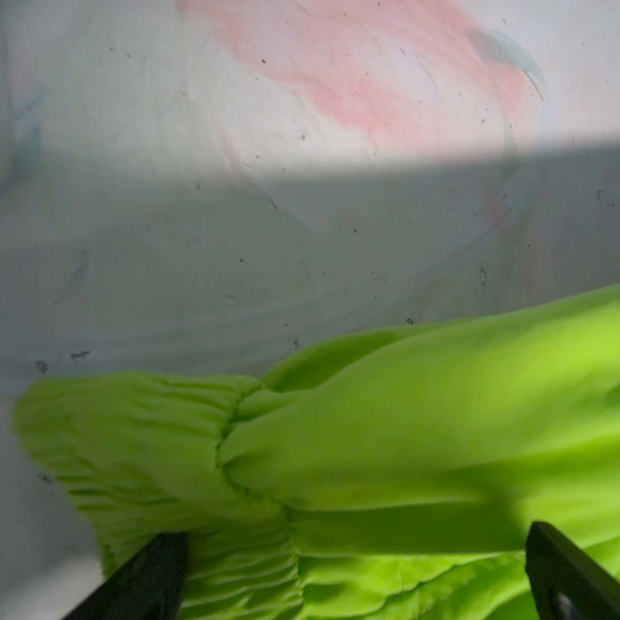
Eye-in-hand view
Would you say the gathered waistband at column 151, row 429 is less than 0.1 meters from the gripper's fingertips?
=> yes
